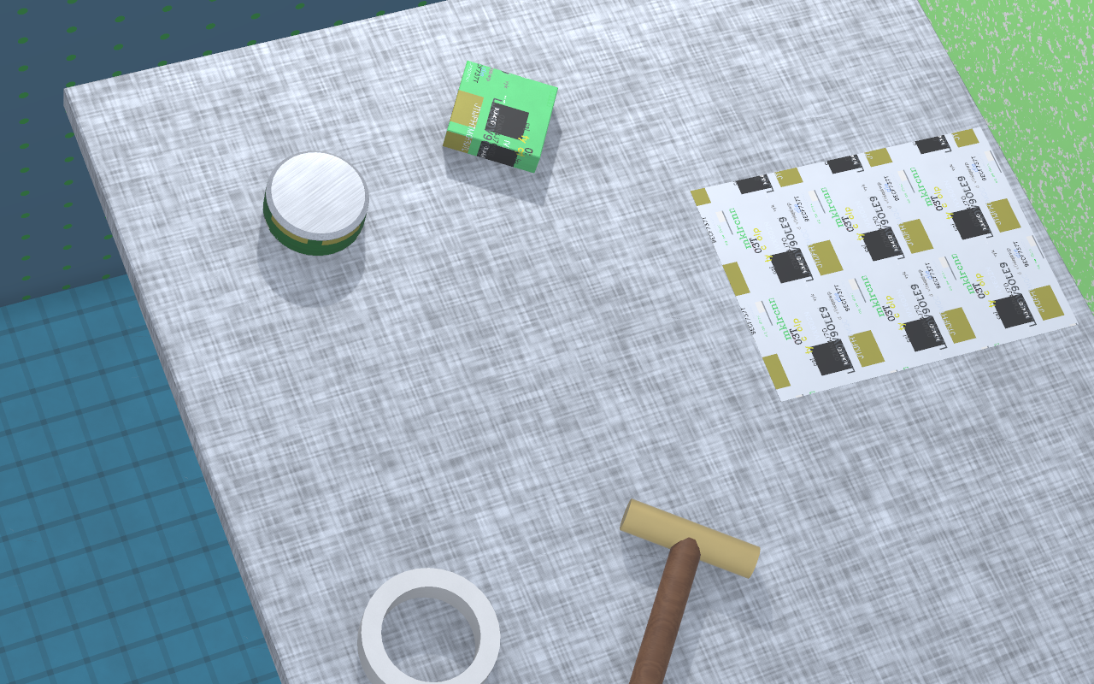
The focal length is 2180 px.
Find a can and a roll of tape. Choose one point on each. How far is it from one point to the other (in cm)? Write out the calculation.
Can: at (315, 203), depth ~ 177.8 cm
Roll of tape: at (437, 589), depth ~ 166.4 cm
Gap in the image plane ~ 32.0 cm
Depth gap = 177.8 - 166.4 = 11.4 cm
Distance = sqrt(gap in the image plane**2 + depth gap**2) = sqrt(32.0**2 + 11.4**2) = 34.0 cm
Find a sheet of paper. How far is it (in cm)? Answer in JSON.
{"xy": [881, 262], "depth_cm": 190.7}
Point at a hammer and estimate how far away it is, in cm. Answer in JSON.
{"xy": [678, 576], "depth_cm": 170.3}
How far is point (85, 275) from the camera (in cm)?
271.6
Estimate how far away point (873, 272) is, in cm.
190.1
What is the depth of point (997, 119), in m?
2.118
